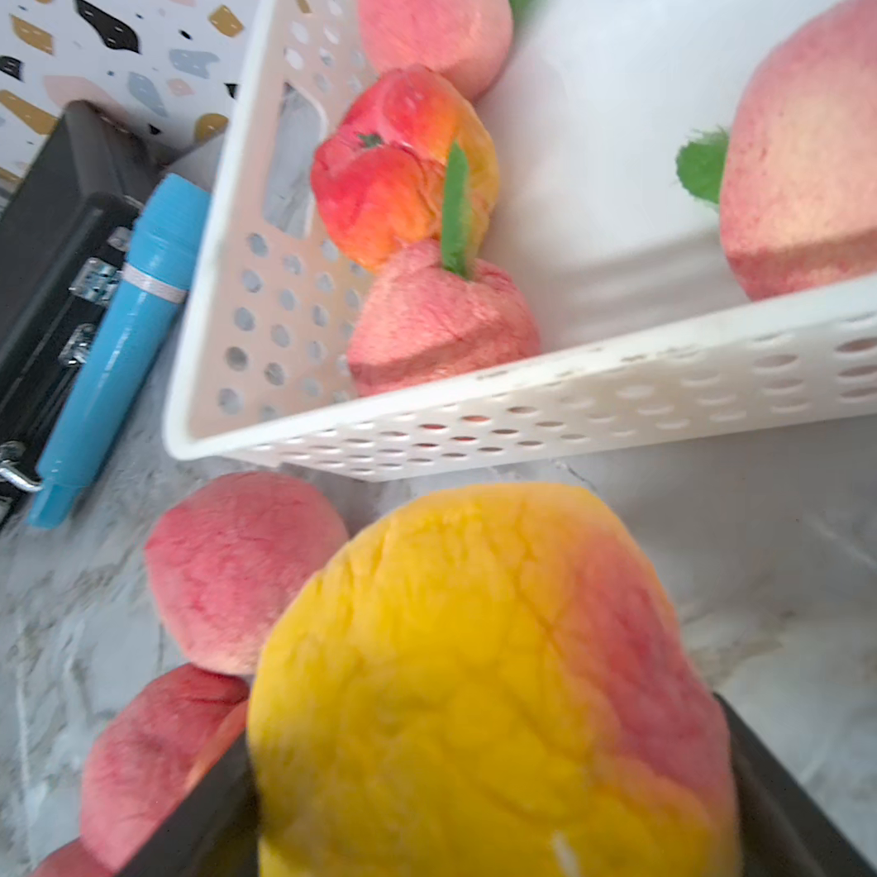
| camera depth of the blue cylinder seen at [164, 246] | 34.6 cm |
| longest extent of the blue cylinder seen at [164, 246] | 22.9 cm |
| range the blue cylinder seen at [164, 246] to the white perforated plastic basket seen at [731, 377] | 35.3 cm |
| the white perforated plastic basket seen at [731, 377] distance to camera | 11.9 cm |
